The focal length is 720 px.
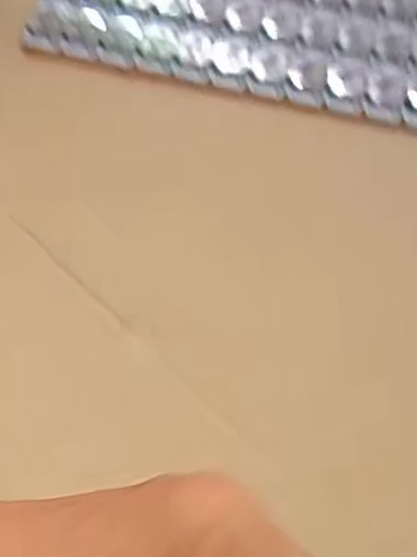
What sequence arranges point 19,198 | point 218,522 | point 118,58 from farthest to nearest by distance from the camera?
point 118,58
point 19,198
point 218,522

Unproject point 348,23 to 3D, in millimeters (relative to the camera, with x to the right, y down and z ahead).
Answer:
(67, -122, 373)

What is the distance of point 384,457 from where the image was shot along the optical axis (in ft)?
1.180

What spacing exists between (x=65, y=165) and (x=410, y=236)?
16.2cm

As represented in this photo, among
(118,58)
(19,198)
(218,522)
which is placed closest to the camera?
(218,522)

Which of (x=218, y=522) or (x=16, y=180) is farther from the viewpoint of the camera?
(x=16, y=180)

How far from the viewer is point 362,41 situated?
36.8 centimetres

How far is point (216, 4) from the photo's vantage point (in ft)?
1.228

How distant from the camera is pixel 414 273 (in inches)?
13.84

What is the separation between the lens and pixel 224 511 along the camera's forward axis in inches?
6.17

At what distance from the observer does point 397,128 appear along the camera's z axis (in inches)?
13.66

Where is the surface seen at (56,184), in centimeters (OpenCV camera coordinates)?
(-6.8, -4.1, 32.4)

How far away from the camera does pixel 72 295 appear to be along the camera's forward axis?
30.9 cm

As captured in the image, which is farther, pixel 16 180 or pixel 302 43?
pixel 302 43

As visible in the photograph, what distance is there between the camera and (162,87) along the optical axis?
35.0cm

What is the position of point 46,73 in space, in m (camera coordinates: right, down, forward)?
(-0.076, -0.095, 0.346)

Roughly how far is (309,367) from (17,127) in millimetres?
181

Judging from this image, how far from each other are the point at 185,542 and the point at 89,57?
265 millimetres

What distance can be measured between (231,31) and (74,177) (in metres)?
0.106

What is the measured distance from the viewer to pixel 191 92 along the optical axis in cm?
34.8

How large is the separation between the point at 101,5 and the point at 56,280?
0.498ft

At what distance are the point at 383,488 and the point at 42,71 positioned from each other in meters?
0.261
